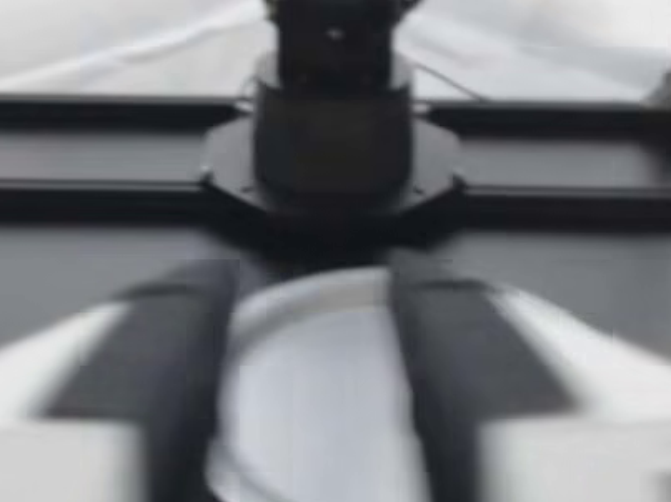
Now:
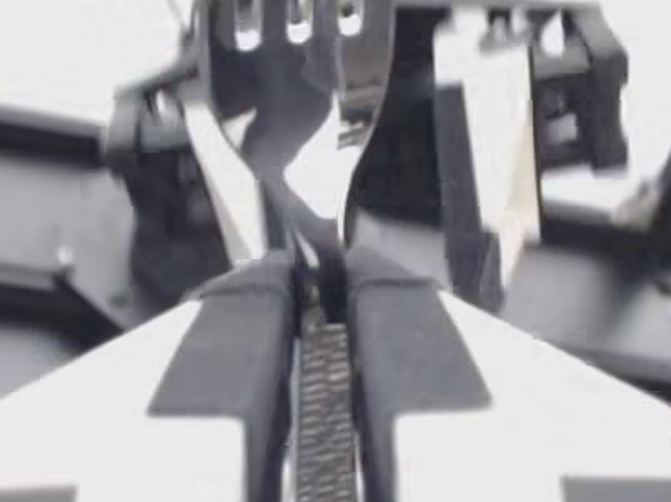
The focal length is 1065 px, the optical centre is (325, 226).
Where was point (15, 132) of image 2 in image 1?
[169, 112]
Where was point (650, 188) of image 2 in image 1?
out of view
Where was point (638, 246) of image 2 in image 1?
[670, 125]
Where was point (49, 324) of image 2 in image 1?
[203, 218]
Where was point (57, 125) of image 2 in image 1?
[198, 102]
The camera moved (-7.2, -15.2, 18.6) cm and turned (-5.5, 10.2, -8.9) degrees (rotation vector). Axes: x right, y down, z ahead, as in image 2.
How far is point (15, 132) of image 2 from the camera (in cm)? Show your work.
In image 1: (169, 112)
Lens distortion: small
Without the rotation = (169, 112) rotated by (5.5, -10.2, 8.9) degrees = (-6, -39)
Parallax in y = -39 − 132 = -171 px
Pixels from centre = -39 − 226 = -265 px
Depth = (focal length × move down − pixels from centre × move ahead) ÷ parallax = (1065 × (-15.2) − (-265) × 18.6) ÷ (-171) = (-16188 − (-4929)) ÷ (-171) = -11259 ÷ (-171) = 65.8 cm
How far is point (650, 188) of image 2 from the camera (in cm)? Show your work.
In image 1: out of view, so can't triangulate
Estimated depth ≈ 73.6 cm
